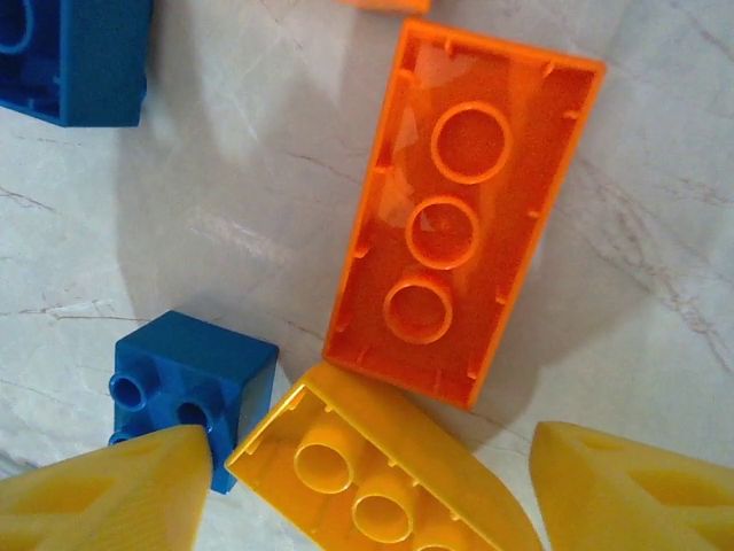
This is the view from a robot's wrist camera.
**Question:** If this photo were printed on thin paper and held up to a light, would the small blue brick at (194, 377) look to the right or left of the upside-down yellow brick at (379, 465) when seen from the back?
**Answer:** right

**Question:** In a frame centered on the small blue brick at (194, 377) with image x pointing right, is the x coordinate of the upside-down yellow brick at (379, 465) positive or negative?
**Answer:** positive

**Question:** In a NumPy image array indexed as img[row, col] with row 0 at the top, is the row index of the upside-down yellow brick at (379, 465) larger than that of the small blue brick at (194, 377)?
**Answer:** yes

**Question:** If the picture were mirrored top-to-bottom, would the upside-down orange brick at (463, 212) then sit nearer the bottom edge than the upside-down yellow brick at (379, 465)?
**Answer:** yes

